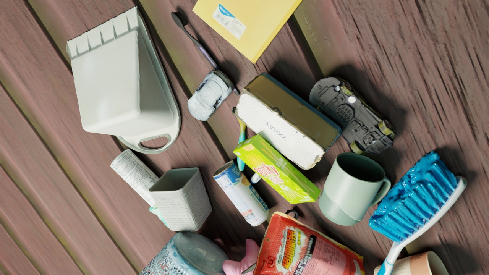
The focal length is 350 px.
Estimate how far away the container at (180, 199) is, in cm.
76.9
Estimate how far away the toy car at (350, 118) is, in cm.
56.5
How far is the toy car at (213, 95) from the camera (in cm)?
65.8
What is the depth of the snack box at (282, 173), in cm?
63.5
